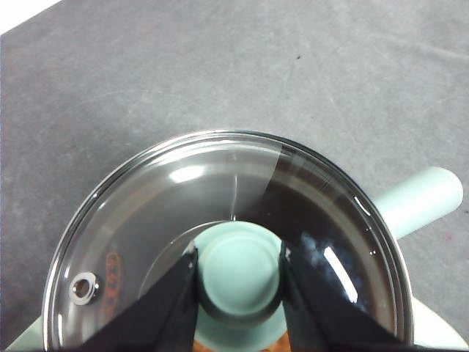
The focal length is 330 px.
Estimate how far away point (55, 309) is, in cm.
14.5
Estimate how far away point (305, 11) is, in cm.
44.7
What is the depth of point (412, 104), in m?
0.388
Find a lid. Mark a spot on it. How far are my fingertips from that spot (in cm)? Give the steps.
Where the fingertips would meet: at (242, 256), depth ≈ 12.3 cm
Lid: at (194, 182), depth ≈ 18.1 cm
Forward = object depth - fingertip depth = 18.1 - 12.3 = 5.8 cm
Right of the fingertips ≈ -2.6 cm
Down from the fingertips ≈ -2.6 cm
Total distance = √(forward² + right² + down²) = √(5.8² + (-2.6)² + (-2.6)²) = 6.9 cm
